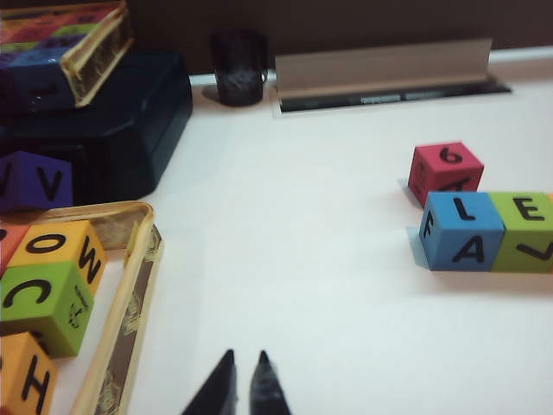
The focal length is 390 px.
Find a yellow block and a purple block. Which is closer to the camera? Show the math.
Yellow block: at (66, 241), depth ~ 32.5 cm
Purple block: at (35, 181), depth ~ 35.8 cm
Comparison: 32.5 < 35.8
Answer: yellow block
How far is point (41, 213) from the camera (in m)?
0.361
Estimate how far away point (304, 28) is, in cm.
65.4
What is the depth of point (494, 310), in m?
0.316
